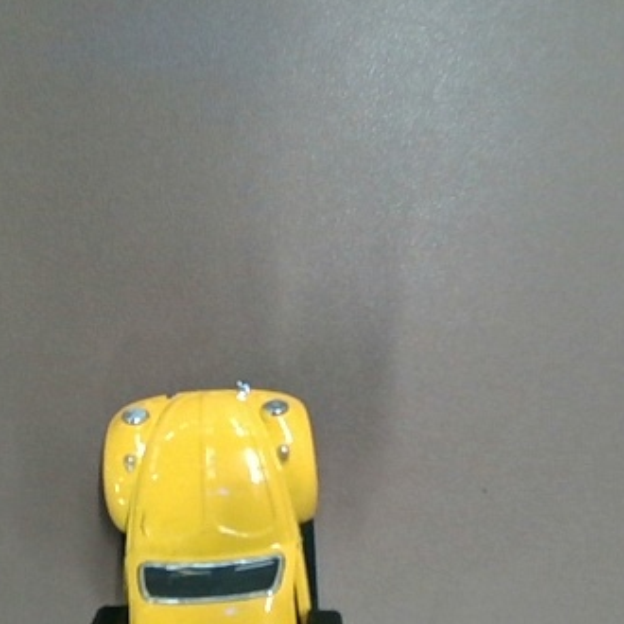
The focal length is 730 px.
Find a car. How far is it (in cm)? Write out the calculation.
Location: (210, 471)
Edge pixels: (128, 620), (311, 604)
Size in the image = sqrt((311 - 128)**2 + (620 - 604)**2) = 184 px
Physical size ~ 3.7 cm
Distance = focal length * physical size / size in the image = 730 * 3.7 / 184 = 14.7 cm
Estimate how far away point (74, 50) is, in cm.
17.6
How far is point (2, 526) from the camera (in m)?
0.18
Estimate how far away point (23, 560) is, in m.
0.18
